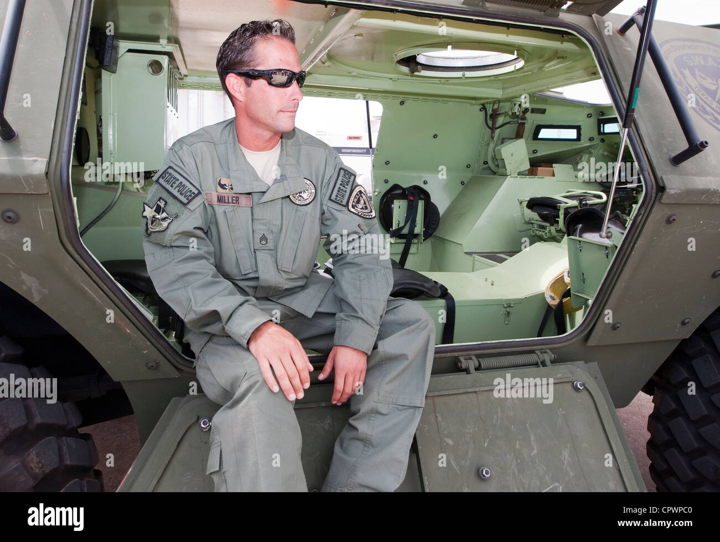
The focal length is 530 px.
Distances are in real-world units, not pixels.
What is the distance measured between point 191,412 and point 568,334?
1.31 m

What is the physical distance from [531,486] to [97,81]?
6.96 feet

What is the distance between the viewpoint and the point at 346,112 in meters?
4.55

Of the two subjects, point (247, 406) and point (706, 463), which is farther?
point (706, 463)

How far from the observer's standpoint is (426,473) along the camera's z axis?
1605 mm

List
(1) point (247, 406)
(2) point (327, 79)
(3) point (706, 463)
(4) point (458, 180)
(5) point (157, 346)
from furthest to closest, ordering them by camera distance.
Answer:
(4) point (458, 180) > (2) point (327, 79) > (3) point (706, 463) > (5) point (157, 346) > (1) point (247, 406)

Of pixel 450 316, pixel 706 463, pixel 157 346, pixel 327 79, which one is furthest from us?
pixel 327 79

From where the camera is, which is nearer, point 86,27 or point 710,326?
point 86,27

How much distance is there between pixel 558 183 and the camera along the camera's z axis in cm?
390

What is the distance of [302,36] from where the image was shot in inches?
80.0

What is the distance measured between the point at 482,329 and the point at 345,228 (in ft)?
3.76

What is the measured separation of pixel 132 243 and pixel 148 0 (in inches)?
42.5

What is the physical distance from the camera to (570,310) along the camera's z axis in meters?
2.55

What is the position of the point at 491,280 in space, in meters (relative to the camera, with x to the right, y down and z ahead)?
(0.69, 0.05, 2.79)

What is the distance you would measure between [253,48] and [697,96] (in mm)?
1473

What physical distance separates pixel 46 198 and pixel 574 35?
1659 mm

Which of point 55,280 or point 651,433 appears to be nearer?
point 55,280

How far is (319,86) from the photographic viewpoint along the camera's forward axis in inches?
131

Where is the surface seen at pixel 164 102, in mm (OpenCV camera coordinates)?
(-746, -646, 2018)

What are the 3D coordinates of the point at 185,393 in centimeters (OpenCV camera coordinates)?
(-56, 39, 169)

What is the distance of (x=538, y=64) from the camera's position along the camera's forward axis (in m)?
2.66

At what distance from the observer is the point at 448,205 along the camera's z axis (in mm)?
4188

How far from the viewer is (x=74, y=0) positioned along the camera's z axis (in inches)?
52.7
